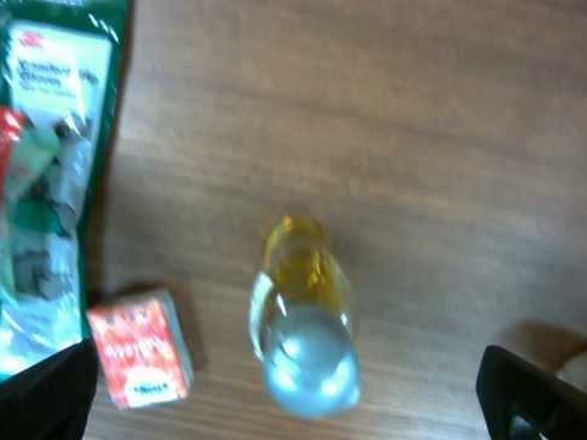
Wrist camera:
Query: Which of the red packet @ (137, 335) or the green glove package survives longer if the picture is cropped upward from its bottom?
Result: the green glove package
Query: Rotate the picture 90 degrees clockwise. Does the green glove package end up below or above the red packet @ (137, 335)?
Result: above
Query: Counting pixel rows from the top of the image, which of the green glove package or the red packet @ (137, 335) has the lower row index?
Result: the green glove package
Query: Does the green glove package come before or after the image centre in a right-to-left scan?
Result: after
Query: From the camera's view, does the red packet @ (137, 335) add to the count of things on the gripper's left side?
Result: yes
